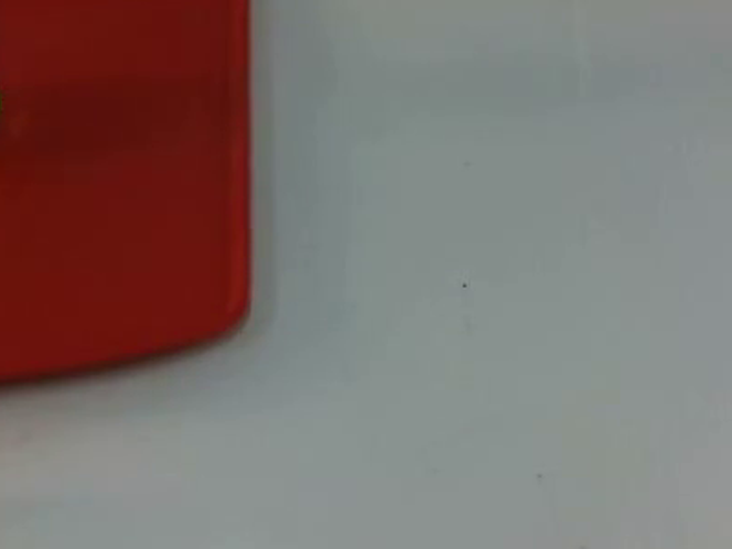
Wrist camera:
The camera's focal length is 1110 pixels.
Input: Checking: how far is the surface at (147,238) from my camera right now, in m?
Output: The surface at (147,238) sits about 0.562 metres away.
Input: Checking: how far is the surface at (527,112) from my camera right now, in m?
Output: The surface at (527,112) sits about 0.619 metres away.
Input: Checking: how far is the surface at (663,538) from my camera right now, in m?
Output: The surface at (663,538) sits about 0.431 metres away.
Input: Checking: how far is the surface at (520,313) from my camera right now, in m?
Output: The surface at (520,313) sits about 0.517 metres away.
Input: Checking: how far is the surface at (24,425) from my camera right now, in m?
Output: The surface at (24,425) sits about 0.487 metres away.
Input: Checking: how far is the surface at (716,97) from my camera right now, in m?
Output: The surface at (716,97) sits about 0.618 metres away.
